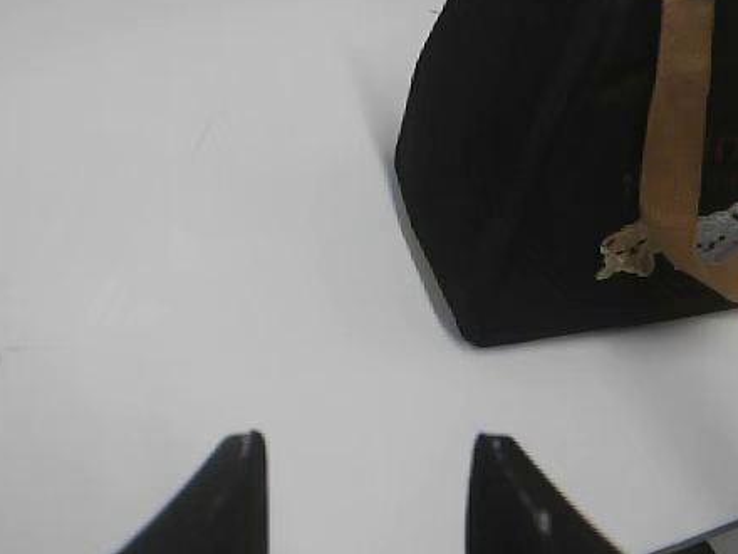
**Question:** Find the depth of point (324, 306). Use cm.
**Answer:** 32.7 cm.

**Question:** What distance separates the bag at pixel (537, 148) from the camera in cm?
**Answer:** 26.3 cm.

**Question:** How far does point (562, 432) lie from the point of view of this shot in cm?
**Answer:** 30.0 cm.

**Question:** Measure how far point (324, 306) and the bag at pixel (537, 148) are from each other. Use cm.
**Answer:** 10.9 cm.

